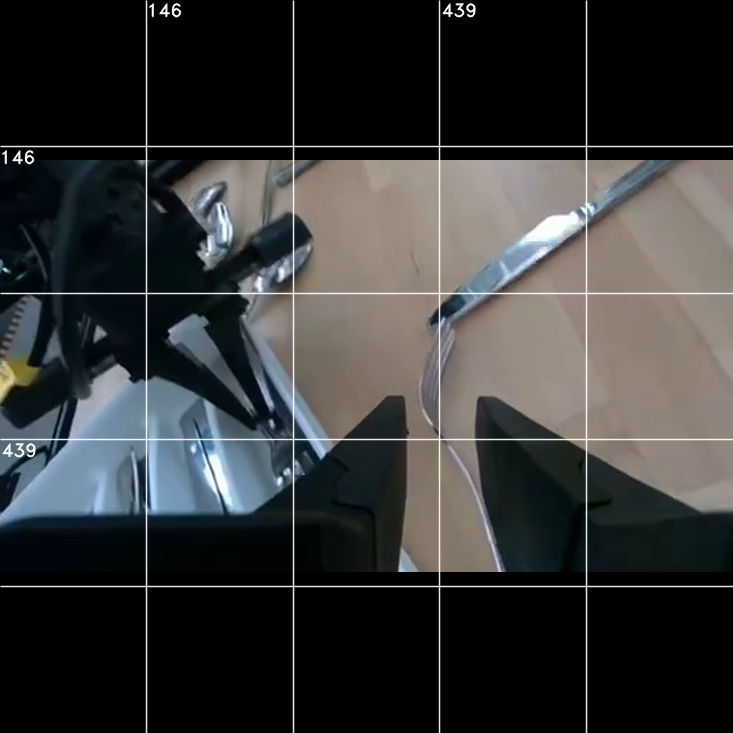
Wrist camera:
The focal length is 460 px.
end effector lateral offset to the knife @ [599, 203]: Right: 0.108 m
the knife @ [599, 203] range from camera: 0.272 m
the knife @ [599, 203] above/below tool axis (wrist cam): Up: 0.037 m
